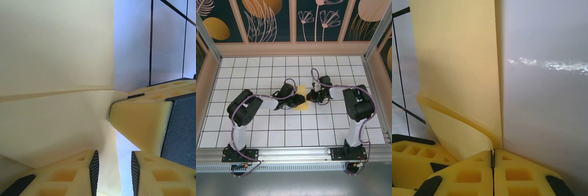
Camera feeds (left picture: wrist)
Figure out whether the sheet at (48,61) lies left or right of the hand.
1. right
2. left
2
